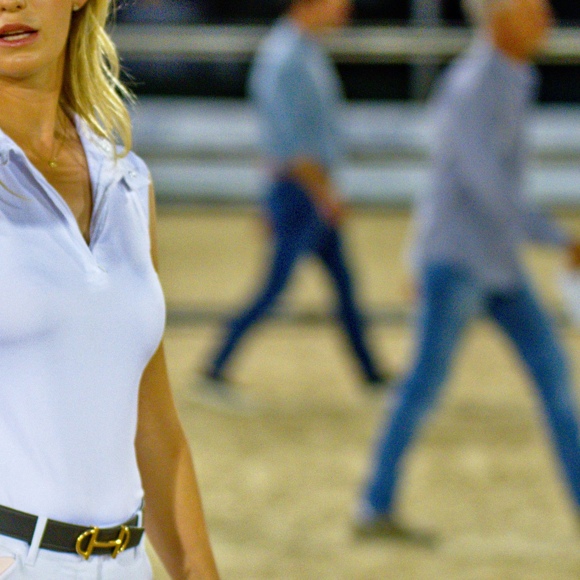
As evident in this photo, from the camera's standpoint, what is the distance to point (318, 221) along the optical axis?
15156 millimetres

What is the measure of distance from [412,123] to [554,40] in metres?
8.27

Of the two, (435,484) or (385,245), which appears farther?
(385,245)

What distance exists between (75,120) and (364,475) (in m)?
8.95

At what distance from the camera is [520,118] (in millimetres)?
10888

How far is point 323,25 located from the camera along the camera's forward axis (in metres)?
14.8

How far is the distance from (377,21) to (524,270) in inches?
1582

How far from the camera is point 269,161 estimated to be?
15013 millimetres

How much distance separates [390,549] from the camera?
10768mm

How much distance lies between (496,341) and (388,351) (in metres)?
0.81

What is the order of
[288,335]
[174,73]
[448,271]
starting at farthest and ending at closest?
[174,73], [288,335], [448,271]

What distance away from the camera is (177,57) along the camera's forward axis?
21610 mm

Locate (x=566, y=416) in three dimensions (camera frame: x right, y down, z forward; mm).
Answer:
(910, 417, 10834)

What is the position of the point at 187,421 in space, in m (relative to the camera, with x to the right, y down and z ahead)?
(-0.46, 0.59, 14.77)

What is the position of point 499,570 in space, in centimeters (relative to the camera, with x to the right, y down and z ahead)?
(65, 88, 1030)

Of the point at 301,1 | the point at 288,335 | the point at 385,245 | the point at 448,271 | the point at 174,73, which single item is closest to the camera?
the point at 448,271

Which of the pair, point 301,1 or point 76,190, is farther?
point 301,1

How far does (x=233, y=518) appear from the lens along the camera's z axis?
11.6 m

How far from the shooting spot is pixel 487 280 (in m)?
10.7

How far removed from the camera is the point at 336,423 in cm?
1480

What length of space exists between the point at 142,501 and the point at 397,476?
6900 mm

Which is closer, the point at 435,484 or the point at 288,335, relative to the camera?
the point at 435,484

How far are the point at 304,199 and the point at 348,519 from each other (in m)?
3.70
